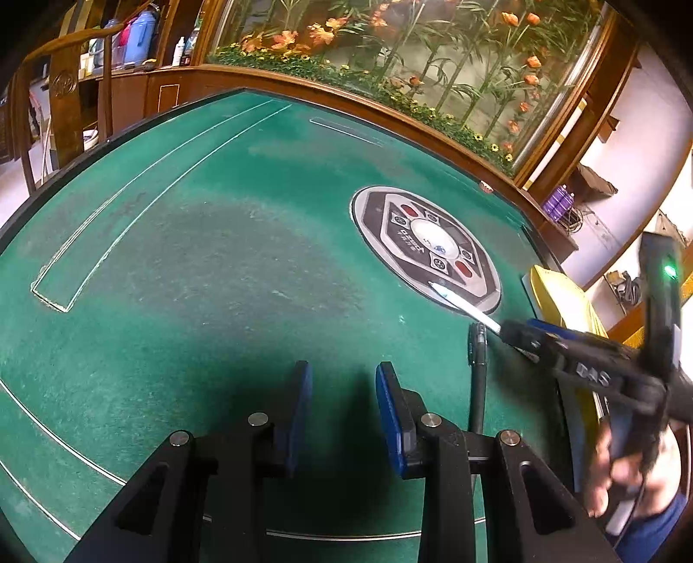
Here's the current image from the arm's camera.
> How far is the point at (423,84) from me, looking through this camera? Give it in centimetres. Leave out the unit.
92.0
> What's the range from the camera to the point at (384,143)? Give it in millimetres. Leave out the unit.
455
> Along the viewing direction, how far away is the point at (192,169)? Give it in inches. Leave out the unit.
8.0
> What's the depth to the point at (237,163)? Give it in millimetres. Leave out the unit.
233
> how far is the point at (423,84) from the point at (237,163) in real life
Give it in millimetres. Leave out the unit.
1226
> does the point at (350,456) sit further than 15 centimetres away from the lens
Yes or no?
no
